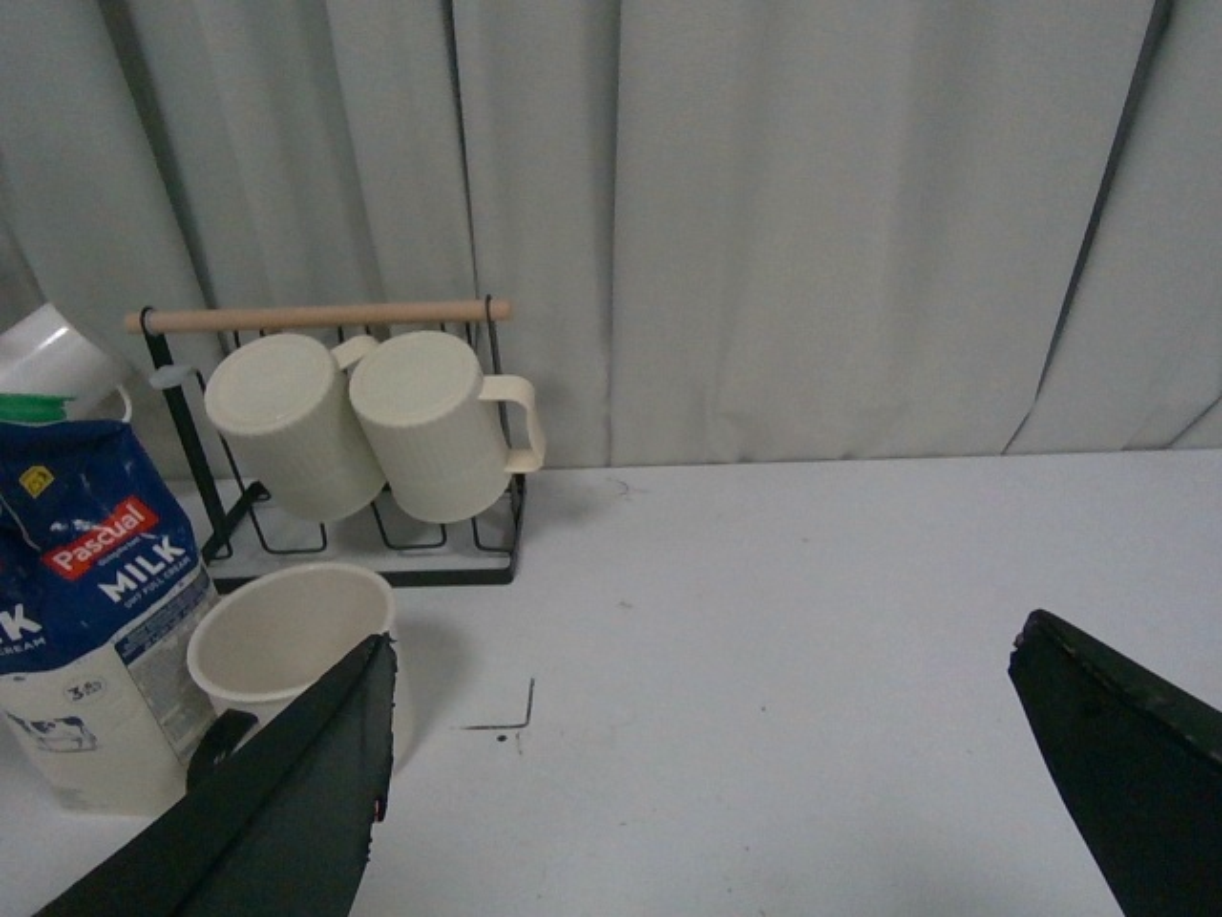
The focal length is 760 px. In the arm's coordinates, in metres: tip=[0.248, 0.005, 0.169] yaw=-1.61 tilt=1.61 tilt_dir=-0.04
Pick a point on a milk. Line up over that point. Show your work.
Milk: at (86, 612)
Spot straight below the gripper: below the image
Gap right in the image ≈ -0.231 m
Gap up in the image ≈ 0.169 m
Image right, in the arm's axes = (cos(yaw), sin(yaw)) = (cos(-1.61), sin(-1.61)) = (-0.039, -0.999)
Image up, in the arm's axes = (-sin(yaw), cos(yaw)) = (0.999, -0.039)
Move = gap right · image right + gap up · image up = -0.231 · (-0.039, -0.999) + 0.169 · (0.999, -0.039) = (0.178, 0.224) m
New position = tip + move = (0.248, 0.005) + (0.178, 0.224) = (0.426, 0.229) m
Distance to move = √(0.178² + 0.224²) = 0.286 m
Lined up before the move (within 0.02 m)? 0.286 ≥ 0.02, so no
